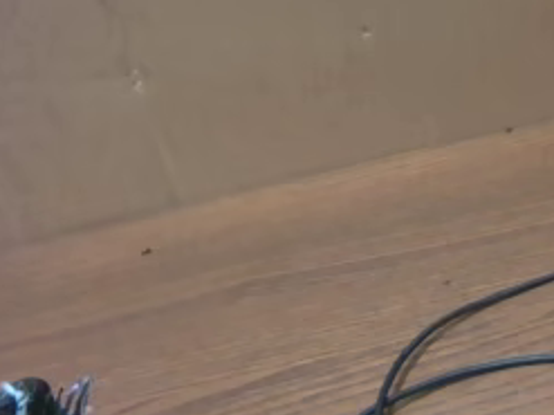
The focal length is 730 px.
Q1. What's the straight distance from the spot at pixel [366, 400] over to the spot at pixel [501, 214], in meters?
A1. Around 0.182m

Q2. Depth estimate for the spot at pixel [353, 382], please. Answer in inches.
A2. Around 15.5in

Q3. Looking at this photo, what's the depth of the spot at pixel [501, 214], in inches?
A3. Around 19.3in

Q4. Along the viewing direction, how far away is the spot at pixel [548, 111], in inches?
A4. Around 23.8in

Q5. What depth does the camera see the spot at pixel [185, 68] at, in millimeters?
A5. Around 622mm

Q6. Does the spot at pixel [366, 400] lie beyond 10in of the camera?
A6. Yes

